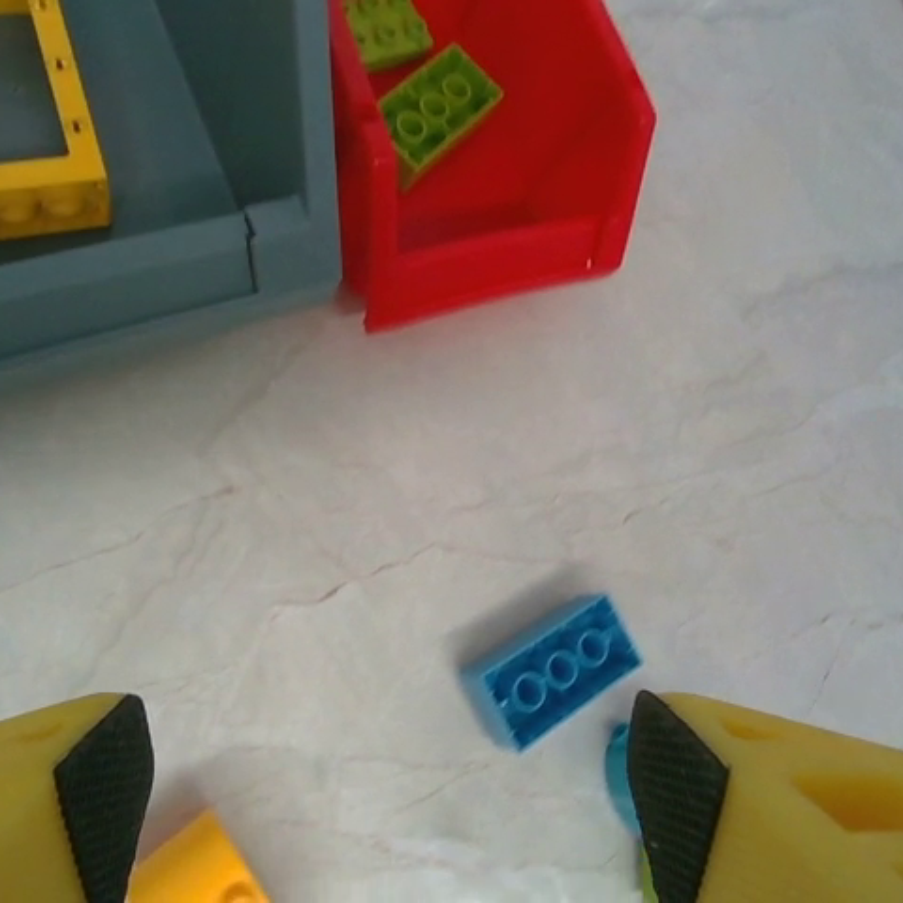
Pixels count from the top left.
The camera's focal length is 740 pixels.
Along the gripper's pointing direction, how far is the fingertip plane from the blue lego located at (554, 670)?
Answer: Roughly 15.0 centimetres.
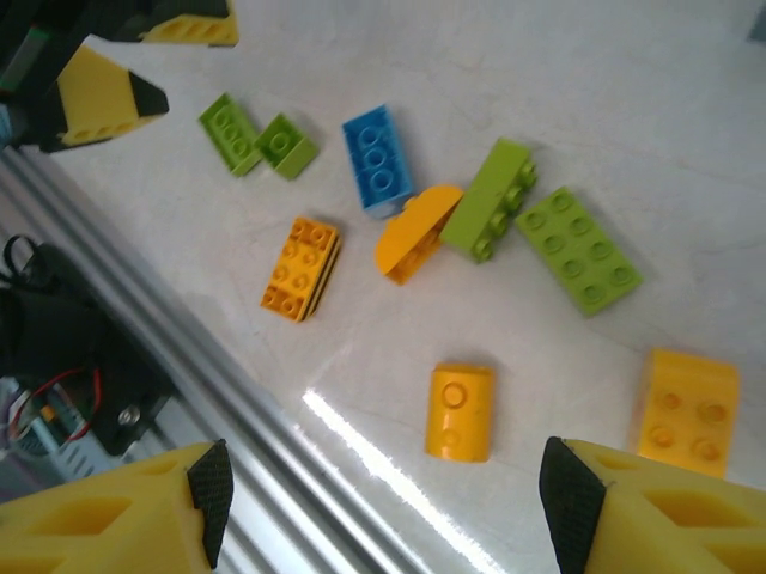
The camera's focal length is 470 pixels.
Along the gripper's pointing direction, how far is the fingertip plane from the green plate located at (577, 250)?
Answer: Roughly 15.6 centimetres.
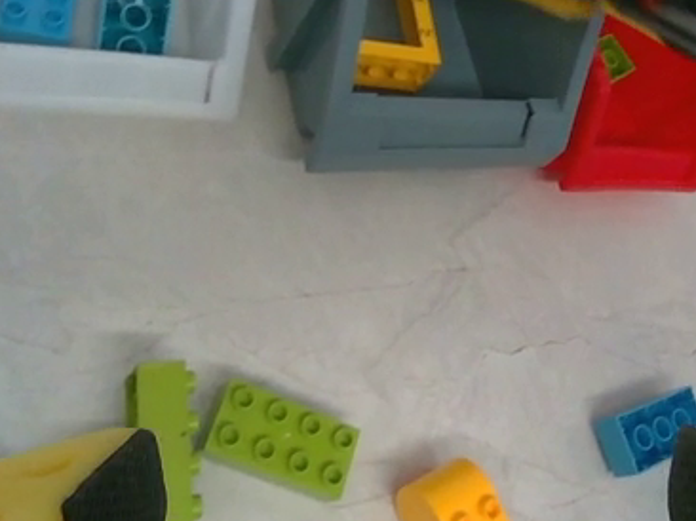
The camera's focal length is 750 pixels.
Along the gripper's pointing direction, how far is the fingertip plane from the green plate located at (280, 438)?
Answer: Roughly 17.2 centimetres.
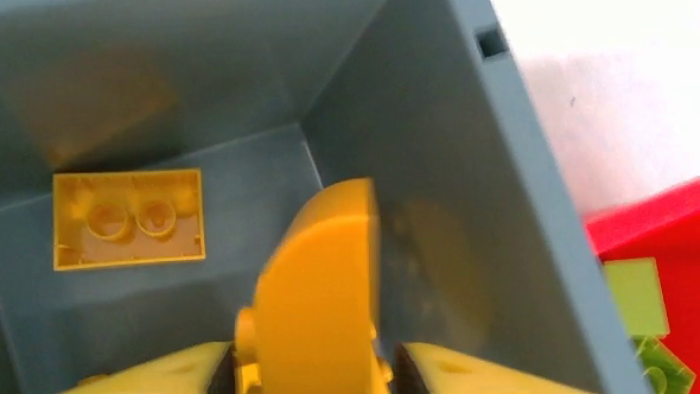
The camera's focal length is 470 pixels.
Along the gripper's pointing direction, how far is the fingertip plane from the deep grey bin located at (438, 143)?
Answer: Roughly 4.1 centimetres.
